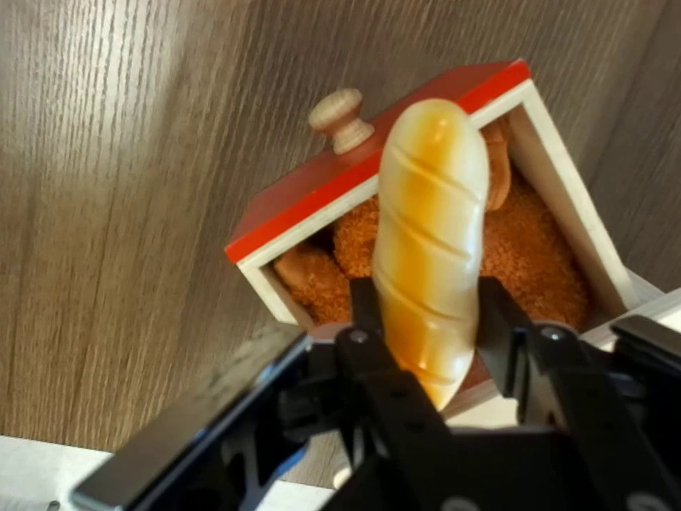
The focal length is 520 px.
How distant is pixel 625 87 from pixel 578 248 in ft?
0.378

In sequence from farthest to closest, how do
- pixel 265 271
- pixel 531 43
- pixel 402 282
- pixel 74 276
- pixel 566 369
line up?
pixel 74 276, pixel 531 43, pixel 265 271, pixel 402 282, pixel 566 369

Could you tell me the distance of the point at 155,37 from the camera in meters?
0.230

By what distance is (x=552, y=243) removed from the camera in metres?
0.194

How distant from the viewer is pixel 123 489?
8.0cm

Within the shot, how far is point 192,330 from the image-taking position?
287 millimetres

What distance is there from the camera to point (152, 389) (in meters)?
0.300

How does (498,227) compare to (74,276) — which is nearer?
(498,227)

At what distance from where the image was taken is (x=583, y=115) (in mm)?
257

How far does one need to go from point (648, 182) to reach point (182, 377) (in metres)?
0.276

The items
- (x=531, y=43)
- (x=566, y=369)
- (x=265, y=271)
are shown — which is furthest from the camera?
(x=531, y=43)

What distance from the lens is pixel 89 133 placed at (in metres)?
0.244

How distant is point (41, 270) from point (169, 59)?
0.127 m

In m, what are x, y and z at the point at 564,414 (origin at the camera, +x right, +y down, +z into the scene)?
(0.039, 0.028, 0.092)

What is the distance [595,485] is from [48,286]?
0.273m

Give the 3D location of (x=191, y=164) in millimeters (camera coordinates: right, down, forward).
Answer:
(-72, -44, 253)

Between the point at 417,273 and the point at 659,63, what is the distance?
0.195 meters

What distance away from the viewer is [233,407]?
99mm

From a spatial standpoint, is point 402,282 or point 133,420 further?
point 133,420

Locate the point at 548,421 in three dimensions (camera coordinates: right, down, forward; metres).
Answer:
(0.041, 0.033, 0.102)

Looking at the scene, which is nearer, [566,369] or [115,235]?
[566,369]

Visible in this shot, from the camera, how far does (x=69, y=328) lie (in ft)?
0.922

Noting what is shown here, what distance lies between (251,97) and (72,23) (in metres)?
0.081
